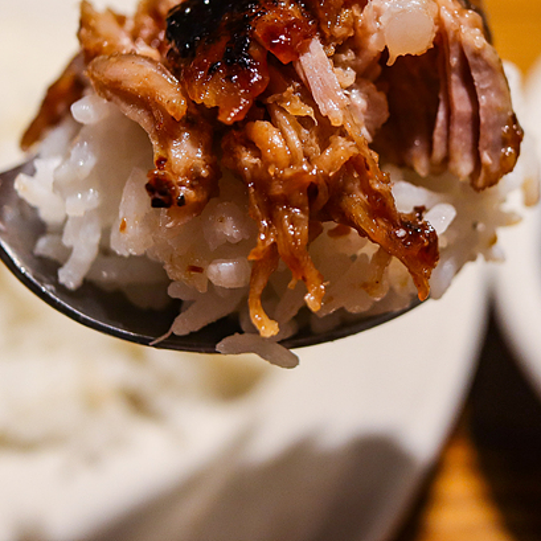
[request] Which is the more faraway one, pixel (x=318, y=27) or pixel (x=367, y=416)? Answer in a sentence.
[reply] Between pixel (x=318, y=27) and pixel (x=367, y=416), the one lying at greater depth is pixel (x=367, y=416).
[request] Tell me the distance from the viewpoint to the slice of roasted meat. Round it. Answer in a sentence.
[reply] The slice of roasted meat appears at a camera distance of 6 inches.
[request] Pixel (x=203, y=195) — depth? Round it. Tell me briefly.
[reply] The picture puts pixel (x=203, y=195) at a depth of 6 inches.
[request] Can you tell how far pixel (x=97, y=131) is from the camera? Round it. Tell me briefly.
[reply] Along the camera's viewing axis, pixel (x=97, y=131) is 7 inches out.
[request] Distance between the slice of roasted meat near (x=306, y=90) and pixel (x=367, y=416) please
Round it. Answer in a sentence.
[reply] The actual distance between the slice of roasted meat near (x=306, y=90) and pixel (x=367, y=416) is close to 3 inches.
